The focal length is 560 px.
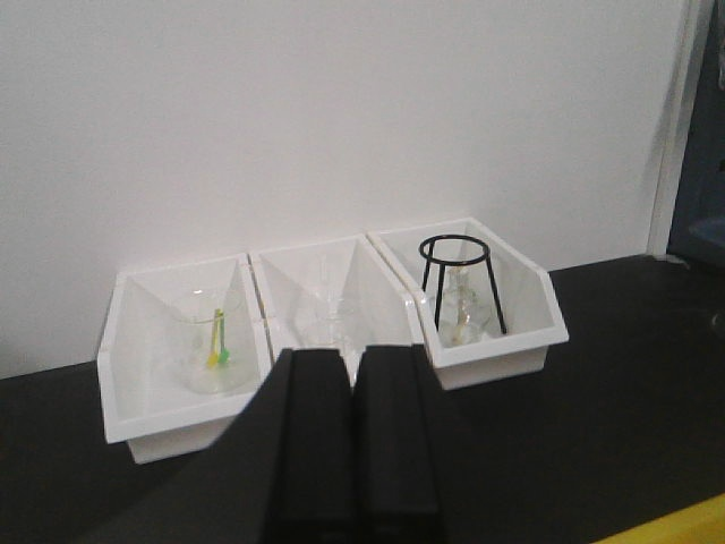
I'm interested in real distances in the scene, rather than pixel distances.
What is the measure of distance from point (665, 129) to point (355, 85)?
0.475 m

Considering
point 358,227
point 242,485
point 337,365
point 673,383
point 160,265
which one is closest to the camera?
point 242,485

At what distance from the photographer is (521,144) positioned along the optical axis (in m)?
0.767

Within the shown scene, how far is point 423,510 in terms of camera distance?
0.071 meters

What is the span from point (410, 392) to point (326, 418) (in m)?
0.016

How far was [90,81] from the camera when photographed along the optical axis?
593 mm

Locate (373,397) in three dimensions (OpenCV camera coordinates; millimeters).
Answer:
(4, 25, 96)

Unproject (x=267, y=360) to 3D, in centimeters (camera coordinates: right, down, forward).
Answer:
(-8.1, 10.9, 54.2)

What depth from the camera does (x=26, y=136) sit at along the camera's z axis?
59.7 centimetres

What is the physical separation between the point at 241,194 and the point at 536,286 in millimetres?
363

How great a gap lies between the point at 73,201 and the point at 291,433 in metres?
0.631

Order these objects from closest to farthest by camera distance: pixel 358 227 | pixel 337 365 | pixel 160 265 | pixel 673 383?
pixel 337 365
pixel 673 383
pixel 160 265
pixel 358 227

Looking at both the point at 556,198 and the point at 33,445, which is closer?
the point at 33,445

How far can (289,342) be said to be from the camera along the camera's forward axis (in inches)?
27.80

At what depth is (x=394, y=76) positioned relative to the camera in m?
0.682

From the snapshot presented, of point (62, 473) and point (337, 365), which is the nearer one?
point (337, 365)

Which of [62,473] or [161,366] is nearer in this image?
[62,473]

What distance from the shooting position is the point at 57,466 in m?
0.554

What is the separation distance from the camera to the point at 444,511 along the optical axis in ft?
0.231

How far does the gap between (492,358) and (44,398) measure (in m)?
0.512

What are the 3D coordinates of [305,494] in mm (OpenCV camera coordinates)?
(-6, 34, 77)

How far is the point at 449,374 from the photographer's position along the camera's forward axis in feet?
1.996

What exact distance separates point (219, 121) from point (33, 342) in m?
0.352
